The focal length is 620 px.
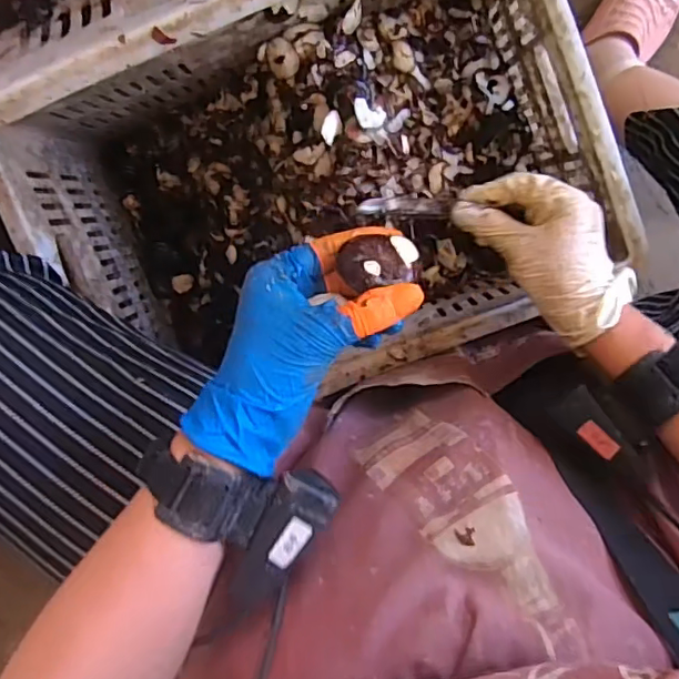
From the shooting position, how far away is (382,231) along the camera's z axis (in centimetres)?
35.5

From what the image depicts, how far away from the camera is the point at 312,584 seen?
362 millimetres

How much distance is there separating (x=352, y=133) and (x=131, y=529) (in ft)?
1.113

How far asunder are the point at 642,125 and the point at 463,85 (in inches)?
6.70

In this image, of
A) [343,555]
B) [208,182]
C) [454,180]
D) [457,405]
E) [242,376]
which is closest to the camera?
[242,376]

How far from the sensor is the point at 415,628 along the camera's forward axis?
0.315 meters

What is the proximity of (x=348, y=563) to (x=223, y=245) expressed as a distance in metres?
0.397

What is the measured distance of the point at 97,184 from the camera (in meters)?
0.666

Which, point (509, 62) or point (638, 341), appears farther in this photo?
point (509, 62)

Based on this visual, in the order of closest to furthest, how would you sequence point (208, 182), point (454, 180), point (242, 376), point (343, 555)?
point (242, 376)
point (343, 555)
point (454, 180)
point (208, 182)

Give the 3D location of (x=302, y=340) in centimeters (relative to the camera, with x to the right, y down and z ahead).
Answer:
(-1.9, -0.1, 32.4)

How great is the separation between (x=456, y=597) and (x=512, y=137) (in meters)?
0.436

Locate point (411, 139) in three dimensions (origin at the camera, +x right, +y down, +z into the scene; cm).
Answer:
(6.5, -18.3, 54.2)

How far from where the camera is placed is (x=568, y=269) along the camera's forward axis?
1.255ft

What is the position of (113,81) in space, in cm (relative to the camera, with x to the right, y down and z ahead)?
(-18.3, -21.0, 48.7)

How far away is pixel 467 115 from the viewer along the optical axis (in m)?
0.570

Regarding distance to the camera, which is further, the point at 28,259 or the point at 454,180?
the point at 454,180

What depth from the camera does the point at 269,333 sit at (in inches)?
12.93

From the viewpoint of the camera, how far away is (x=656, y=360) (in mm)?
358

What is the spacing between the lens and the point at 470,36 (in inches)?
22.48

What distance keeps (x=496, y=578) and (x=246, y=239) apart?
0.427 metres

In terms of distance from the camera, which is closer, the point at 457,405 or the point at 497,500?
the point at 497,500

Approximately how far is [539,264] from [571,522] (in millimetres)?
154
